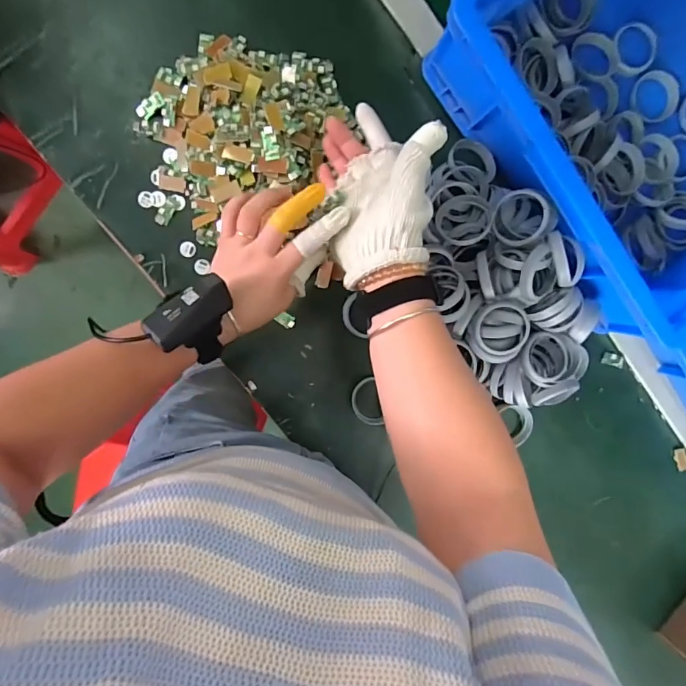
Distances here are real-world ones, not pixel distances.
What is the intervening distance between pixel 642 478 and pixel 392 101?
0.612 metres

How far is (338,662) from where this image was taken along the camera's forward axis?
0.189 meters

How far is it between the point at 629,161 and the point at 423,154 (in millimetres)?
349

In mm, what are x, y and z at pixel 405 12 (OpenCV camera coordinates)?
(76, -401, 533)

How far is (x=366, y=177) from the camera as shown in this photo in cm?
40.1

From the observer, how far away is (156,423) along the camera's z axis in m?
0.553

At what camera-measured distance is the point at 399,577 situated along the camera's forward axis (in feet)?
0.727

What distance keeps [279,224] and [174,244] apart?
0.188 metres

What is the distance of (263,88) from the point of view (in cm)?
48.5

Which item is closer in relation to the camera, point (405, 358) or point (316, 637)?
point (316, 637)

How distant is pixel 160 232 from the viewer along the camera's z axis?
500mm

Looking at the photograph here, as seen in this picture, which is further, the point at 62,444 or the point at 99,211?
the point at 99,211

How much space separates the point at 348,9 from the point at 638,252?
1.533 feet

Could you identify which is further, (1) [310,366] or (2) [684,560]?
(2) [684,560]

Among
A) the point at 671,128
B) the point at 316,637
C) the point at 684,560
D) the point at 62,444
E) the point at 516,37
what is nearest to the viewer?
the point at 316,637

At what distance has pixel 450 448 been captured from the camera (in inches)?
12.37

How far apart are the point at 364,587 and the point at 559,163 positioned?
0.417 metres

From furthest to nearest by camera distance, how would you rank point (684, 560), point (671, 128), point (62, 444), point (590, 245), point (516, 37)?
1. point (684, 560)
2. point (671, 128)
3. point (516, 37)
4. point (590, 245)
5. point (62, 444)

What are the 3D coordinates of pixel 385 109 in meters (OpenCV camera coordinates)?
(0.049, -0.273, 0.513)

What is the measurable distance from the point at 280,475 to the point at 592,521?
1.662 feet

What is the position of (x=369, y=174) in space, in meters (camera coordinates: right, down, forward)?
(0.024, -0.153, 0.399)

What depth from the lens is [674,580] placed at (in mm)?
661

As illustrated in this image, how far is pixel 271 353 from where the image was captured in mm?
523
